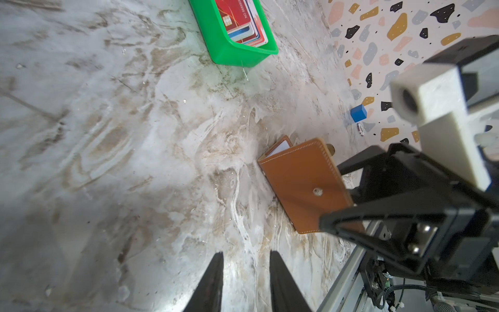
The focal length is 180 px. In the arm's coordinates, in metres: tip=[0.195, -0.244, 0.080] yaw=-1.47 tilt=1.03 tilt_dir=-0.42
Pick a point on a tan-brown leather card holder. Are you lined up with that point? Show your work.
Tan-brown leather card holder: pixel (300, 170)
Spot straight below the gripper: (193, 252)
Offset right in the image ≈ 0.087 m
Offset up in the image ≈ 0.071 m
Image right, in the arm's axes = (cos(yaw), sin(yaw)) = (cos(-1.47), sin(-1.47)) = (0.101, -0.995)
Image up, in the arm's axes = (-sin(yaw), cos(yaw)) = (0.995, 0.101)
Move = offset right · image right + offset up · image up = 0.087 · (0.101, -0.995) + 0.071 · (0.995, 0.101) = (0.079, -0.079) m
New position = tip + move = (0.195, -0.244) + (0.079, -0.079) = (0.274, -0.323) m
Distance to move = √(0.079² + (-0.079)²) = 0.112 m
Lined up (within 0.02 m)? 0.112 ≥ 0.02, so no
